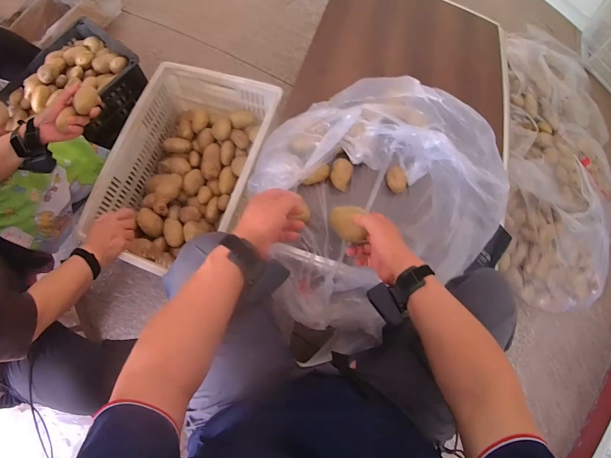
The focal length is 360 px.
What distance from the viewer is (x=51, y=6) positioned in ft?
3.416

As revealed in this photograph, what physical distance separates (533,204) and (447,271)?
59.2 centimetres

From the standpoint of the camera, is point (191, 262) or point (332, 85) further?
point (332, 85)

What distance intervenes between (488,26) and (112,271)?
4.549 feet

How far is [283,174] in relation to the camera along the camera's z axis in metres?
0.630

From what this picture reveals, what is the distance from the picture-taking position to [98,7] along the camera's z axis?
0.937 meters

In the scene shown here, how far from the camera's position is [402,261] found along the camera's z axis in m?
0.510

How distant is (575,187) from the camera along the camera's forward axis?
3.134 ft

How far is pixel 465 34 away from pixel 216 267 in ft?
3.243

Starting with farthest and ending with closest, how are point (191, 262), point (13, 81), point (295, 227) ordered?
1. point (13, 81)
2. point (295, 227)
3. point (191, 262)

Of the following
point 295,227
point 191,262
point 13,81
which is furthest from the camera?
point 13,81

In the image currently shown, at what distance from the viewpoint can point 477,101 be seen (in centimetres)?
81.7

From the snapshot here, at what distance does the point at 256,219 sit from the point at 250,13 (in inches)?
41.52

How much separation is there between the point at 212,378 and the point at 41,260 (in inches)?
20.84

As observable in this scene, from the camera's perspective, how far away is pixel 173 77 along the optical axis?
0.811 metres

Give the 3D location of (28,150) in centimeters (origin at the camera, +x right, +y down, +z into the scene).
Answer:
(-49.8, -14.7, 49.2)

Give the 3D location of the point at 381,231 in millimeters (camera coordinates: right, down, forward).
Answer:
(116, 4, 535)

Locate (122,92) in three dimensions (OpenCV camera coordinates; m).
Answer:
(-0.456, -0.353, 0.770)

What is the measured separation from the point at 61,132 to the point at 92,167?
9.70 inches

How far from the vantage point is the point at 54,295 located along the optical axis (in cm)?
46.0

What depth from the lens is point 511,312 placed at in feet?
1.657

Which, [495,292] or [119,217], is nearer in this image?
[495,292]
